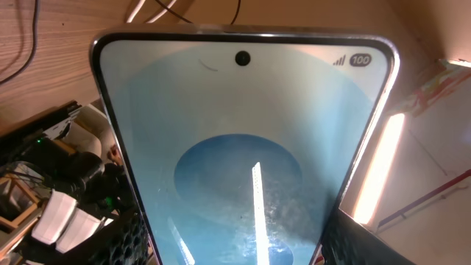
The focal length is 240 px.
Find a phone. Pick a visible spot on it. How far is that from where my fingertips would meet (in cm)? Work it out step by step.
Where the fingertips would meet: at (233, 217), depth ≈ 9.5 cm
Phone: at (244, 105), depth ≈ 6.1 cm
Ahead = object depth - fingertip depth = 6.1 - 9.5 = -3.4 cm
Right of the fingertips ≈ 0.3 cm
Down from the fingertips ≈ -4.1 cm
Distance = √(ahead² + right² + down²) = √((-3.4)² + 0.3² + (-4.1)²) = 5.3 cm
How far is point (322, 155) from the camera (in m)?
0.069
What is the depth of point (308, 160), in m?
0.070
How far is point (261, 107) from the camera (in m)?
0.061
